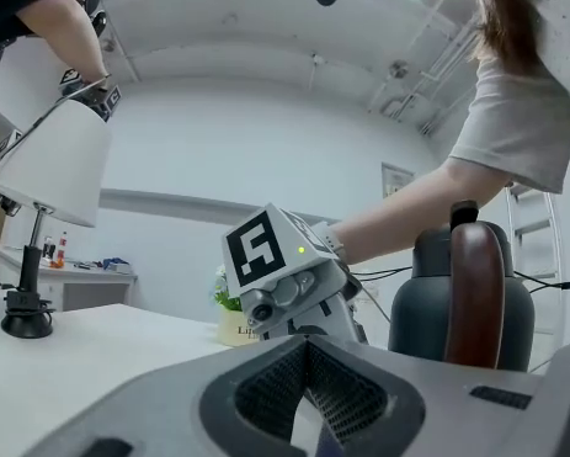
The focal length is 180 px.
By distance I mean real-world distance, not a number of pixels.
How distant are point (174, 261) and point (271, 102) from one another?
6.242 feet

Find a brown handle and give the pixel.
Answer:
(479, 290)

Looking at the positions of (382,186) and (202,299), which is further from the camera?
(382,186)

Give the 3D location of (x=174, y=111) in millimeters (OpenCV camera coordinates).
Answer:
(-1227, -1289, 1749)

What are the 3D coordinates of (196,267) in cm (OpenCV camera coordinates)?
(-77.0, 32.9, 152.2)

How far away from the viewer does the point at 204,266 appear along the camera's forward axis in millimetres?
1531

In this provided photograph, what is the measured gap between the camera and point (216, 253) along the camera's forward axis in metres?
1.57

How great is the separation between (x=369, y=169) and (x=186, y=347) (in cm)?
208.2

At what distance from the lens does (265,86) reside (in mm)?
1954

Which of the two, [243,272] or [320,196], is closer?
[243,272]

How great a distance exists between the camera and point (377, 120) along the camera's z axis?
6.748ft

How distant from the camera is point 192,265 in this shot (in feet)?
5.00

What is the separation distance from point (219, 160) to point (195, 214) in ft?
1.77

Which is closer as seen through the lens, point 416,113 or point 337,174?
point 337,174

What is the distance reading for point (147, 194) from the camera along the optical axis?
153.7 cm

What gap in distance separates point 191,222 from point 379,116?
2.55 metres

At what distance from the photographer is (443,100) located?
164.7cm

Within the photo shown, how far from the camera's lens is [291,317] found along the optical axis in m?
0.15
